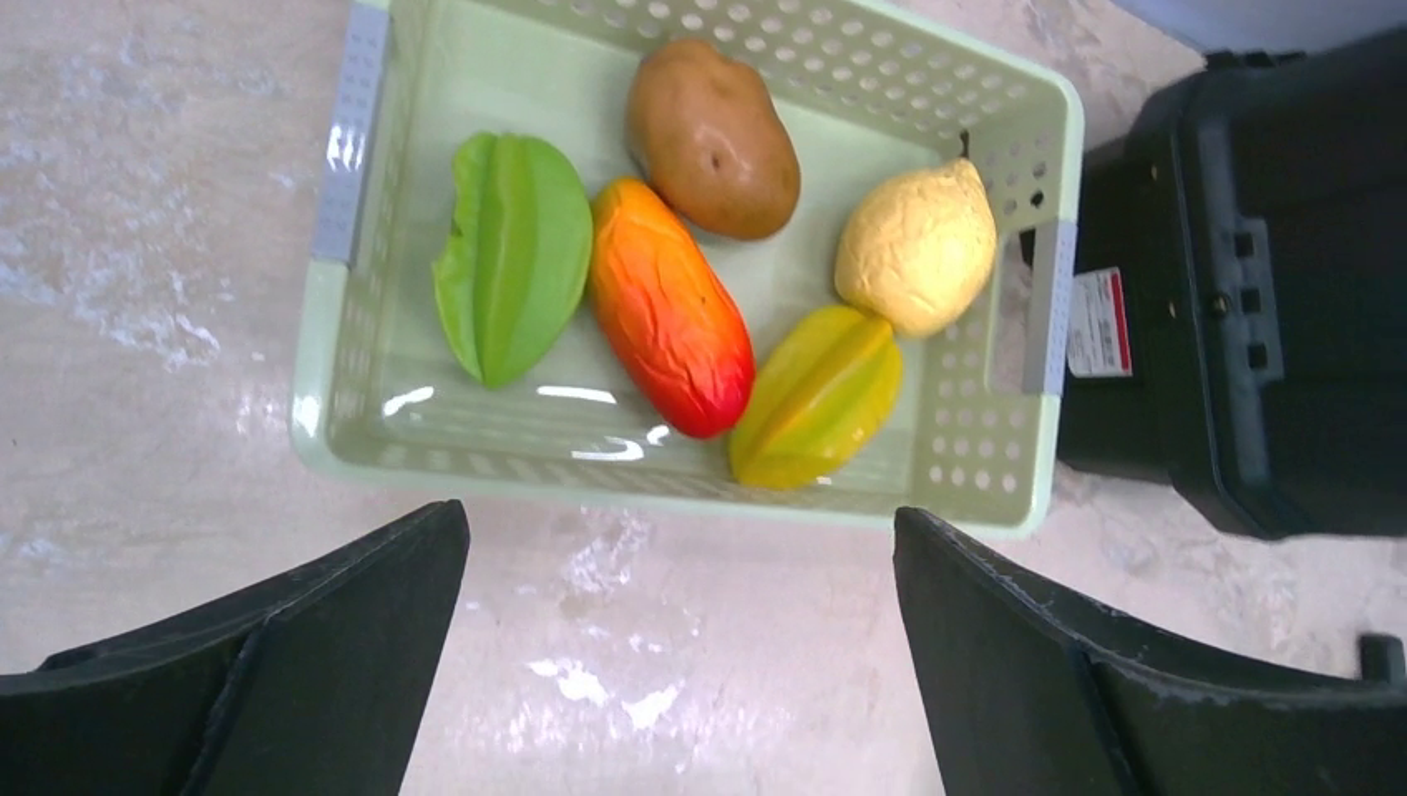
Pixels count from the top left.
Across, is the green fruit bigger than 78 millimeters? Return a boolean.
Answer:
false
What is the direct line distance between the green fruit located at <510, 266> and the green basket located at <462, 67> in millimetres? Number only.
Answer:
103
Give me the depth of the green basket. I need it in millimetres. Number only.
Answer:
301
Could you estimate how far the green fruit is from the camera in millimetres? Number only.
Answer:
264
